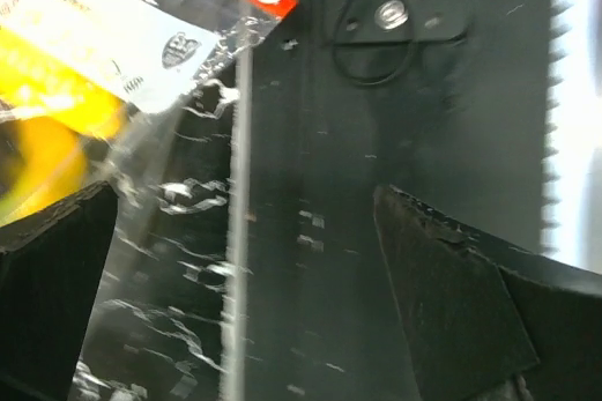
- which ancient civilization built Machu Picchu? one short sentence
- Machu Picchu was built by the Inca.
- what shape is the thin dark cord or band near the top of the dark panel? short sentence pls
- It's a rounded loop.
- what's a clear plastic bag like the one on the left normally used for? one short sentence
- It's normally used to hold and protect items while keeping them visible.
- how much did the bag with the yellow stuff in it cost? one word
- Unknown
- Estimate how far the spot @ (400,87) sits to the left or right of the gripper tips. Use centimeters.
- Right: 7.7 centimeters
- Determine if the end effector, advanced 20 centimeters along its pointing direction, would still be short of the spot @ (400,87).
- No
